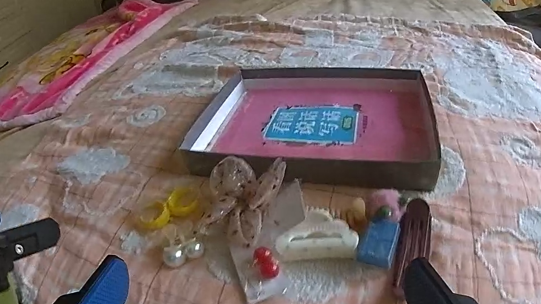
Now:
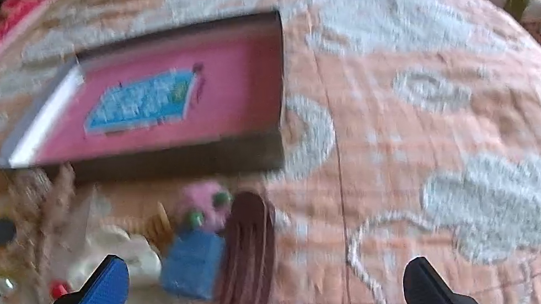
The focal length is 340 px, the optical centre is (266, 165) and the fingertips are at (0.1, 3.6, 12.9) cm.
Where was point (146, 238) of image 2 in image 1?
[344, 221]
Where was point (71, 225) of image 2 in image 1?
[277, 206]
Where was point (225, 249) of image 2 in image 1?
[402, 235]
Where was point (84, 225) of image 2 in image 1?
[298, 206]
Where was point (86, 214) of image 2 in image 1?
[298, 198]
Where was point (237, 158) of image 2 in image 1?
[400, 179]
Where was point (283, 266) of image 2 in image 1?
[435, 251]
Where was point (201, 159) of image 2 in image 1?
[372, 175]
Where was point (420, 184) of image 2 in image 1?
[517, 212]
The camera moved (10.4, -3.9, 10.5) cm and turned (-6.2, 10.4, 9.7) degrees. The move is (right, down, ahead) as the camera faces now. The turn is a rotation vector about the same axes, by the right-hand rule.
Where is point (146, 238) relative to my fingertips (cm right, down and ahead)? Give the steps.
Same point in image 1: (344, 221)
Lens distortion: small
With the camera's turn undone = (344, 221) rotated by (6.2, -10.4, -9.7) degrees = (286, 175)
Shift in x = 286 - 146 = 140 px
Pixels from centre = 286 - 266 = 20 px
Depth = (focal length · move right - pixels from centre · move ahead) / shift = (340 · 10.4 - 20 · 10.5) / 140 = (3536 - 210) / 140 = 3326 / 140 = 23.8 cm
Right of the camera ≈ -9.0 cm
Down from the camera ≈ 5.4 cm
From the fingertips = (right, down, depth) - fingertips = (-9.0, 5.4, 23.8) - (0.1, 3.6, 12.9) = (-9.1, 1.8, 10.9) cm
Between the fingers? no
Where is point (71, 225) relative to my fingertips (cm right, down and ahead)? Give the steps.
Same point in image 1: (277, 206)
Lens distortion: too large to triangulate
Estimated depth ≈ 23.4 cm
Right of the camera ≈ -15.4 cm
Down from the camera ≈ 4.8 cm
From the fingertips = (right, down, depth) - fingertips = (-15.4, 4.8, 23.4) - (0.1, 3.6, 12.9) = (-15.5, 1.2, 10.5) cm
Between the fingers? no
